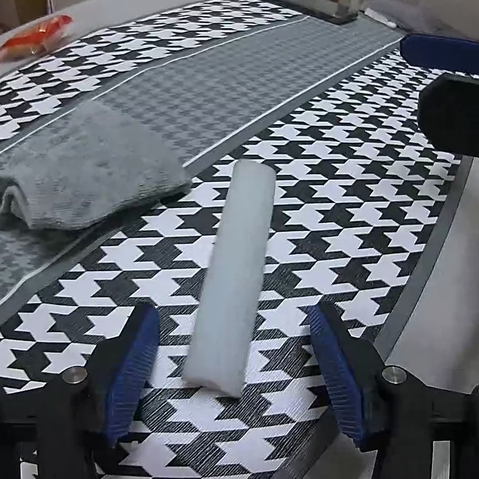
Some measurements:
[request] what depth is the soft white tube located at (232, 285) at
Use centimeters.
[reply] 12.9cm
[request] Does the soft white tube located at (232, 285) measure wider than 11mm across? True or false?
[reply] true
